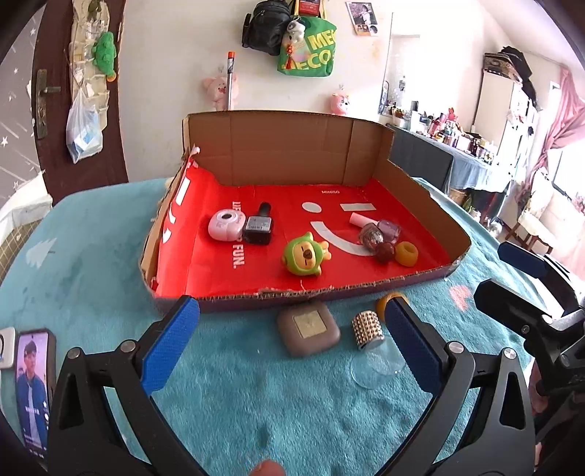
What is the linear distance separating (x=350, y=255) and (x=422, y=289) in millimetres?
107

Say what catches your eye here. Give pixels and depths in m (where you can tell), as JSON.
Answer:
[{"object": "studded-cap glass bottle", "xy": [369, 341]}, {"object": "brown square case", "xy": [308, 329], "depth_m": 0.179}, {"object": "teal-covered bench", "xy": [110, 257], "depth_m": 0.228}, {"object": "cardboard tray", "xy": [417, 190], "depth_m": 0.314}]

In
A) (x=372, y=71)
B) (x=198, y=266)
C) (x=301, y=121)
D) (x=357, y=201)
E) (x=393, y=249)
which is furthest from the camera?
(x=372, y=71)

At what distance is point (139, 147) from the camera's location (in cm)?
113.2

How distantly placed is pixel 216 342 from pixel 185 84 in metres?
1.37

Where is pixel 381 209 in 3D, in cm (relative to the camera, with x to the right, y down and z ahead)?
(16.5, -4.4, 38.4)

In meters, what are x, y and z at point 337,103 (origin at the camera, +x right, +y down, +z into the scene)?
(0.299, -0.822, 1.237)

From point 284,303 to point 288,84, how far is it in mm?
1371

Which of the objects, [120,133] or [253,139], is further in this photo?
[120,133]

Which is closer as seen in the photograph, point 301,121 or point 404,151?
point 301,121

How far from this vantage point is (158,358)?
0.213ft

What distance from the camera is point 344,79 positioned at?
120.8 centimetres

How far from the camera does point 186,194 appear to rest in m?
0.29

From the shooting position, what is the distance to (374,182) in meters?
0.43

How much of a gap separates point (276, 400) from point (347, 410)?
58mm

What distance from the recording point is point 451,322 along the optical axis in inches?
8.01

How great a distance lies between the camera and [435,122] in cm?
138.2

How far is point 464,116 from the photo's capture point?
156.4 cm
